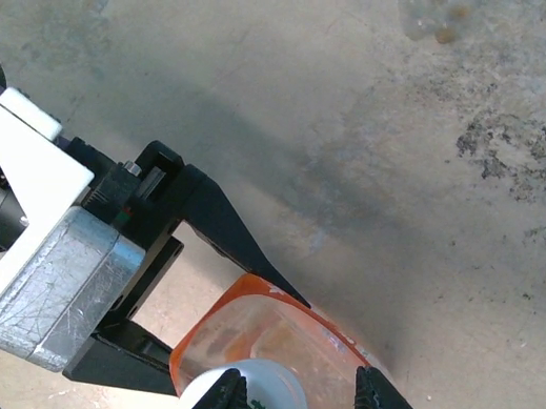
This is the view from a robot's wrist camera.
Sideways direction for the bottle at pixel (256, 321) to reach alignment with the gripper, in image terms: right.
Judged by distance to the camera, the white cap at pixel (277, 396) versus the bottle at pixel (256, 321) is closer.
